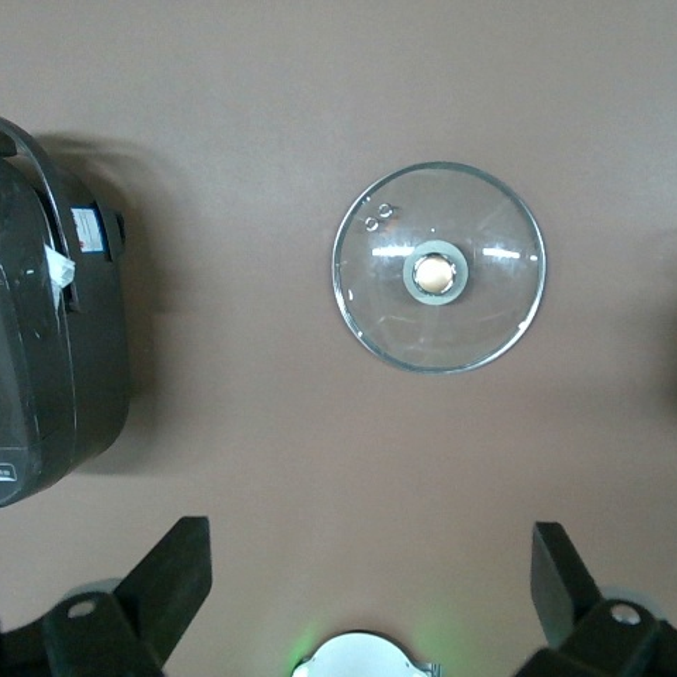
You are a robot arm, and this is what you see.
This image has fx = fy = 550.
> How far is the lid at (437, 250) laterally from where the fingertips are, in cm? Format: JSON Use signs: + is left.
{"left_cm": -4}
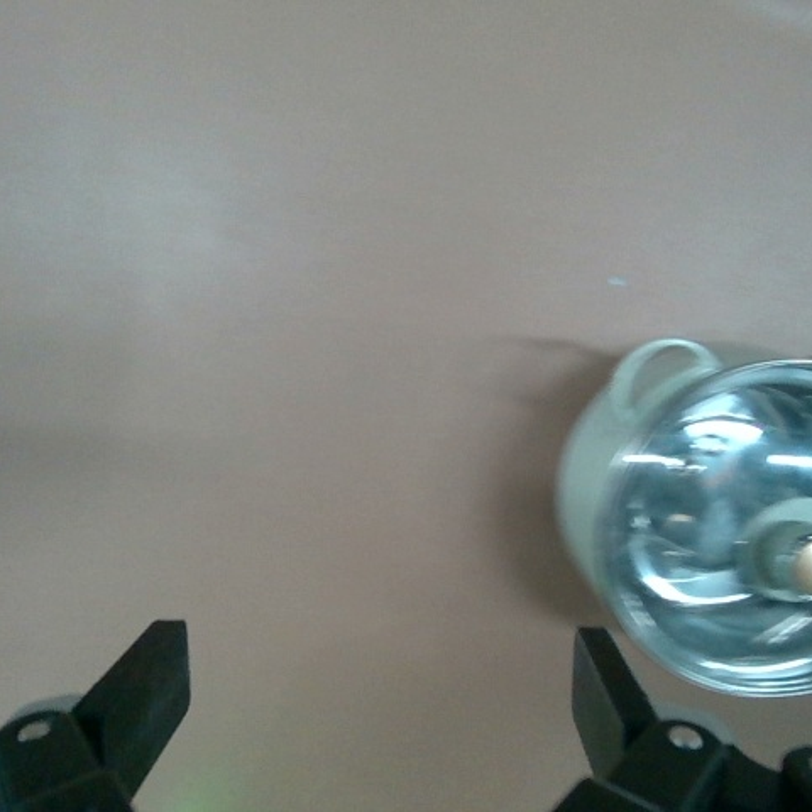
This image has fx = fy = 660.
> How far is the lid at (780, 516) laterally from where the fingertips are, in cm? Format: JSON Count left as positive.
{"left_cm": -24}
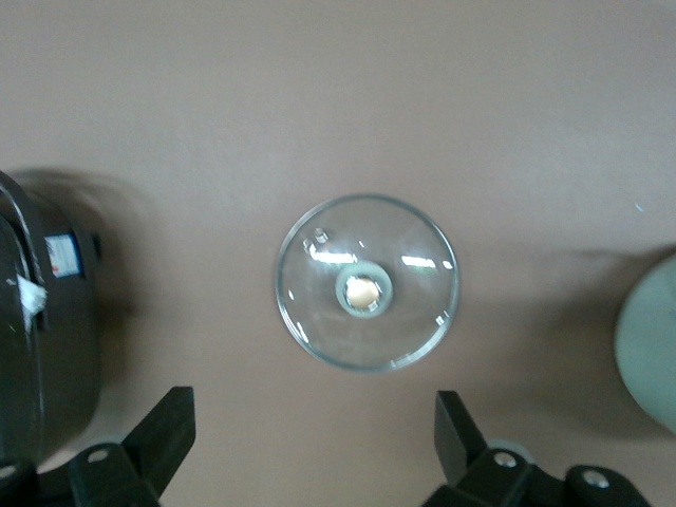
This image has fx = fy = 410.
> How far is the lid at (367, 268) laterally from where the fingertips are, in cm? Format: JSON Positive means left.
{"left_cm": -4}
